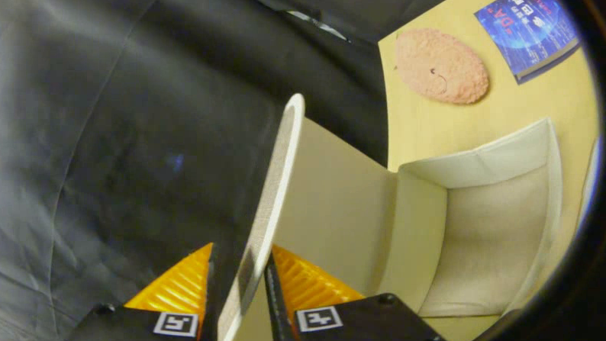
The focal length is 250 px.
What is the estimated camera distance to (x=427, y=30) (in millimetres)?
325

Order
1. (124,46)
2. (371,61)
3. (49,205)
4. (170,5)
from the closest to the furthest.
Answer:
(49,205) → (124,46) → (170,5) → (371,61)

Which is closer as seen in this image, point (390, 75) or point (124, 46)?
point (124, 46)

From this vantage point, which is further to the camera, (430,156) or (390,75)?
(390,75)

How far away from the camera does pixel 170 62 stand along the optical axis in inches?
16.05

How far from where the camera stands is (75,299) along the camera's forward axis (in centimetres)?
28.5

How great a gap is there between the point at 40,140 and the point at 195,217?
36.8 centimetres

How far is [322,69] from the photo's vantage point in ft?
1.891

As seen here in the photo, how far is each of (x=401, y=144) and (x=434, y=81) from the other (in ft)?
0.591

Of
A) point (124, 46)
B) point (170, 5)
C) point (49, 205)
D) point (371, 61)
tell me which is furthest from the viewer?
point (371, 61)

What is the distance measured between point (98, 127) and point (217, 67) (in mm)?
281

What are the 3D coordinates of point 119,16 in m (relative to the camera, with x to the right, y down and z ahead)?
(-0.393, -0.405, 0.347)

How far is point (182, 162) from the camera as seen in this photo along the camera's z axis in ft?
1.370

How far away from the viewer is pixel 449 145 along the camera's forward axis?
0.390m

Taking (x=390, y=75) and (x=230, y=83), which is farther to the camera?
(x=390, y=75)

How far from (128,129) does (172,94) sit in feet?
0.377

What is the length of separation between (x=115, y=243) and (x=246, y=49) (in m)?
0.546

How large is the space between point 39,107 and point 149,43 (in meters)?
0.293

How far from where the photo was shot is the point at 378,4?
520 mm

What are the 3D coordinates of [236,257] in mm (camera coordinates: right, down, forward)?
(-119, 198, 453)

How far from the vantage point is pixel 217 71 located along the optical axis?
0.452 meters

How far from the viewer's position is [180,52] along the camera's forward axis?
0.418m

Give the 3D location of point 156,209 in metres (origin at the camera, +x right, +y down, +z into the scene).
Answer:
(-0.259, 0.088, 0.393)
